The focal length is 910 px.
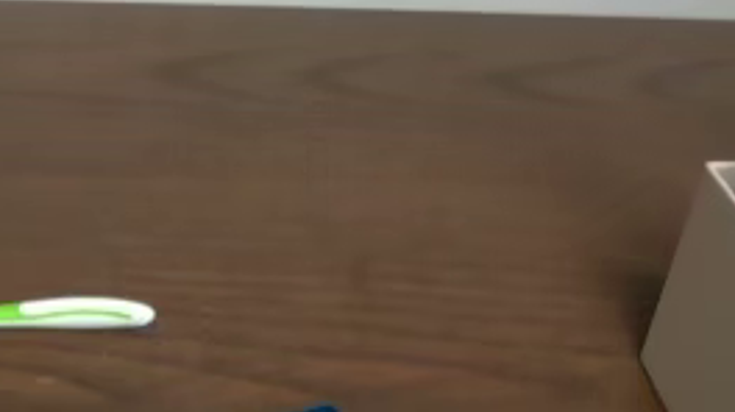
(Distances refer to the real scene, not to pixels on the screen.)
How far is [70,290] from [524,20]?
1.265ft

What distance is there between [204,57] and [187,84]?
0.04 m

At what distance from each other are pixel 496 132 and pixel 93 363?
0.852ft

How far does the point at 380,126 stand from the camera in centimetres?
49.2

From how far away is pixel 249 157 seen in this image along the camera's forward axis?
45.7 centimetres

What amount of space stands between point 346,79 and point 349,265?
17.3 centimetres

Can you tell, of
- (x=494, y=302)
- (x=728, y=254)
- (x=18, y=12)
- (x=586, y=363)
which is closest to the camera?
(x=728, y=254)

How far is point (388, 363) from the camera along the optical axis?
350mm

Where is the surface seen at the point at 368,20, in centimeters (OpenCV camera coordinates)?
(0.0, -12.5, 60.5)

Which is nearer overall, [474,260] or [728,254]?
[728,254]

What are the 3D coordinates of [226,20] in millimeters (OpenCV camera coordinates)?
(-93, -122, 586)

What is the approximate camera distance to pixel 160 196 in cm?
42.3

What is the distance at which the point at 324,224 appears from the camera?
0.42m

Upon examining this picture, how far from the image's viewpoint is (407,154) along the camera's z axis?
47.4 centimetres

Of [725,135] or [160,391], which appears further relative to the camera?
[725,135]

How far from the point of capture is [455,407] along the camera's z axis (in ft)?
1.10

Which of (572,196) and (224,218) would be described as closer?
(224,218)

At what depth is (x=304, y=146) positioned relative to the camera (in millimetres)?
469

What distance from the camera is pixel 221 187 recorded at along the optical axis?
1.417 ft

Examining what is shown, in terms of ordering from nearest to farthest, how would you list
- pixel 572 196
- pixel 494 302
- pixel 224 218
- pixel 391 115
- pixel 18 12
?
pixel 494 302
pixel 224 218
pixel 572 196
pixel 391 115
pixel 18 12

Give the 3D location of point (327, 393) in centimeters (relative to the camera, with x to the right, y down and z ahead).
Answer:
(-1.5, 6.7, 33.4)

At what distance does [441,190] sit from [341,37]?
0.18 m

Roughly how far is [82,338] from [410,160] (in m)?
0.20
